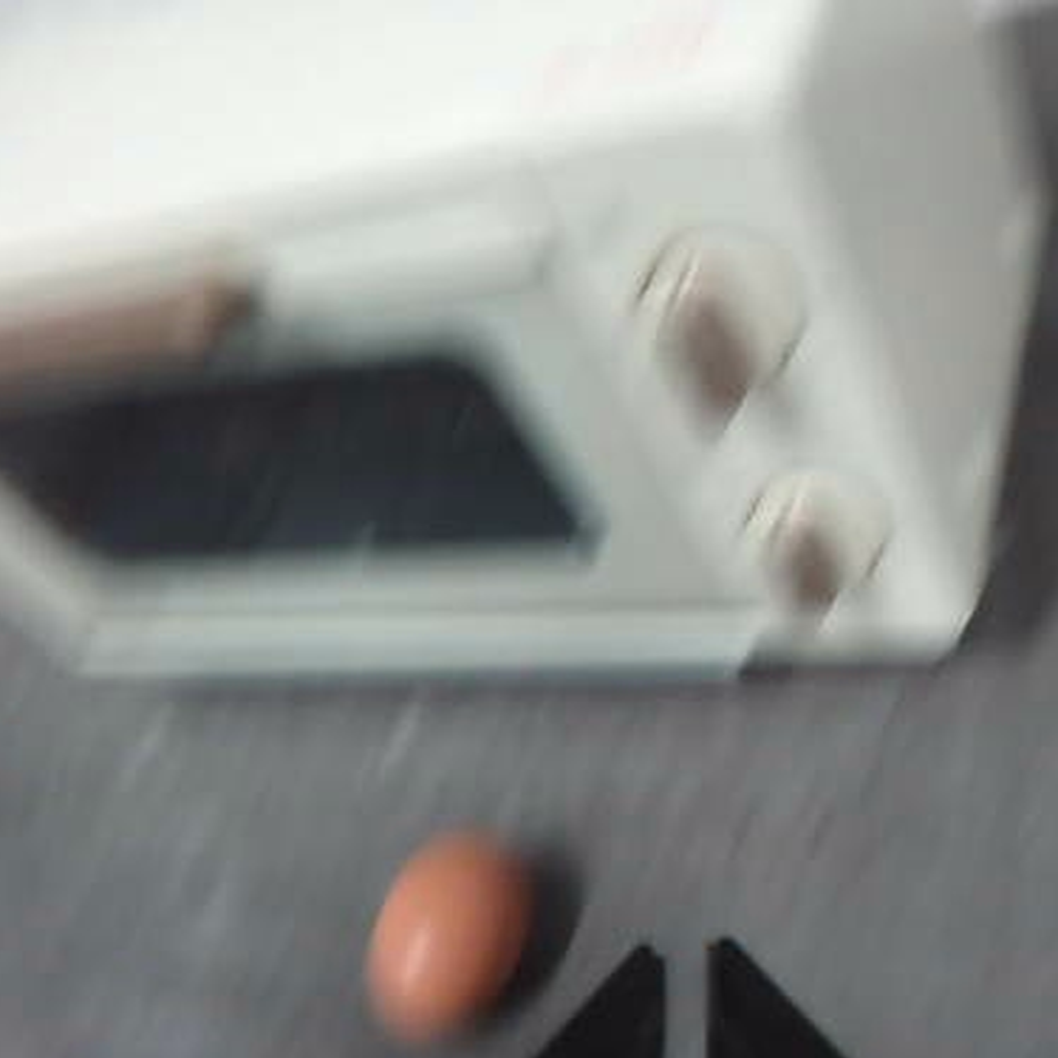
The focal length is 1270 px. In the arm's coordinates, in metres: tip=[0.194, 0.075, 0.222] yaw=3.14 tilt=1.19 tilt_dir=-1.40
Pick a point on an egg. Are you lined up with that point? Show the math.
Egg: at (451, 937)
Where the gripper would land if it went straight down: below the picture
Offset right in the picture ≈ -0.133 m
Offset up in the picture ≈ 0.131 m
Picture right, in the arm's axes = (cos(yaw), sin(yaw)) = (cos(3.14), sin(3.14)) = (-1.000, 0.002)
Picture up, in the arm's axes = (-sin(yaw), cos(yaw)) = (-0.002, -1.000)
Move = offset right · picture right + offset up · picture up = -0.133 · (-1.000, 0.002) + 0.131 · (-0.002, -1.000) = (0.133, -0.131) m
Goal = tip + move = (0.194, 0.075) + (0.133, -0.131) = (0.327, -0.056) m
Distance to move = √(0.133² + (-0.131)²) = 0.187 m
Lined up (within 0.02 m)? 0.187 ≥ 0.02, so no
